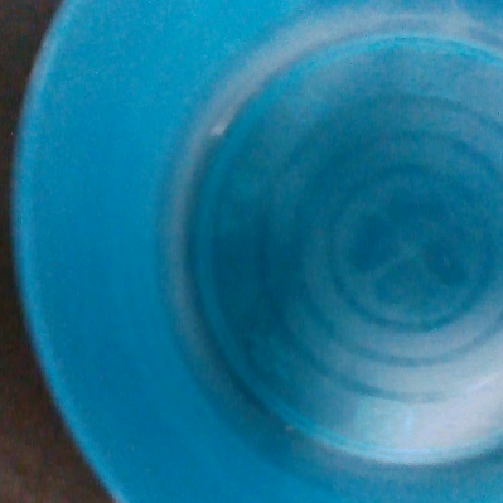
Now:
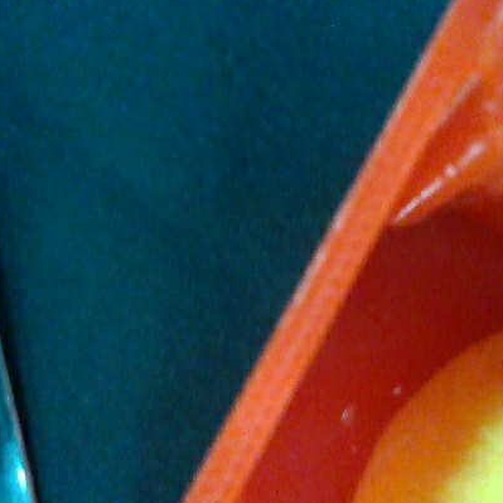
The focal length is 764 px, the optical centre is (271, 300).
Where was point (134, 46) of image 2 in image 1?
out of view
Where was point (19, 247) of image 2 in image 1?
out of view
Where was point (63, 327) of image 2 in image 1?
out of view
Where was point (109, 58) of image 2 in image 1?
out of view
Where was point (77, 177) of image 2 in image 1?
out of view
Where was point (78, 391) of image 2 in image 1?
out of view
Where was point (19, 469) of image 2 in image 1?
out of view
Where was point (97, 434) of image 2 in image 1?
out of view
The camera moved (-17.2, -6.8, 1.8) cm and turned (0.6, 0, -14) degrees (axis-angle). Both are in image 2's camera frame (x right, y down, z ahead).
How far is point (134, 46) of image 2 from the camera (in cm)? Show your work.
In image 1: out of view, so can't triangulate
Depth by eye ~ 13.7 cm
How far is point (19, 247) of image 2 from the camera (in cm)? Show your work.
In image 1: out of view, so can't triangulate
Depth by eye ~ 13.7 cm
